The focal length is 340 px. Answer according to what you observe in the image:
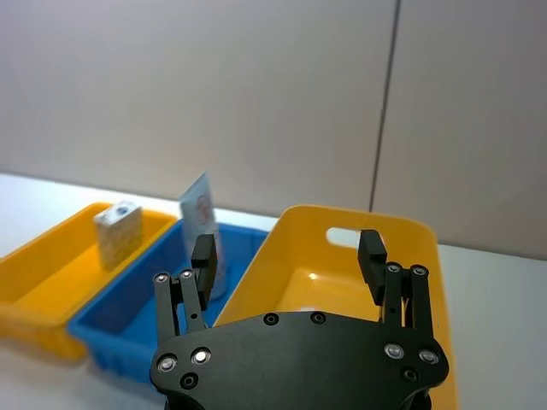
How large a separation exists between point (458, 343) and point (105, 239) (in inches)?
19.71

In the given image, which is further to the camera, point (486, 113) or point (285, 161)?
point (285, 161)

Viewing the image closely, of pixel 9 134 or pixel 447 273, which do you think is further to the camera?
pixel 9 134

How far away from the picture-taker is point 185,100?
2.024 feet

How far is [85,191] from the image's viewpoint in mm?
786

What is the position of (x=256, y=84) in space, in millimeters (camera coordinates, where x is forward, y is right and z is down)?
(561, -31, -199)

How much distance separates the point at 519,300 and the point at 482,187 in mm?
176

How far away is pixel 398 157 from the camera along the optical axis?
55.2 cm

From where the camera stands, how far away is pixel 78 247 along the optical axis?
553 millimetres

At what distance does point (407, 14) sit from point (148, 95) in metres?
0.462

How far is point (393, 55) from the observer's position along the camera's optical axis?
478 millimetres

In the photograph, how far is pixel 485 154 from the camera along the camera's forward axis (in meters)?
0.508

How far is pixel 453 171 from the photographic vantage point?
0.535 m

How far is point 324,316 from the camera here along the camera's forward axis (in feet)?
0.392

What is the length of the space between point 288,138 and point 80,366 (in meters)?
0.446

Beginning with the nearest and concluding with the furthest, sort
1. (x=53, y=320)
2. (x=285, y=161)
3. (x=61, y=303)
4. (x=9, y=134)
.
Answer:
(x=53, y=320)
(x=61, y=303)
(x=285, y=161)
(x=9, y=134)

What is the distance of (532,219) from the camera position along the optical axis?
535mm

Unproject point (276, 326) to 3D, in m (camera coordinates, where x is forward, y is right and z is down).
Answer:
(0.116, 0.000, 0.043)

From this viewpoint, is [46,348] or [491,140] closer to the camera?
[46,348]

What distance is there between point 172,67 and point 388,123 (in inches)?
15.13

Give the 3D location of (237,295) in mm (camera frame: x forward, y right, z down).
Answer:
(343, -39, 94)

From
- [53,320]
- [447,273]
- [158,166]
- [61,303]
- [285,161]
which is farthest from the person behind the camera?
[158,166]

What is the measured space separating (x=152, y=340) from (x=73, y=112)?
0.547 meters
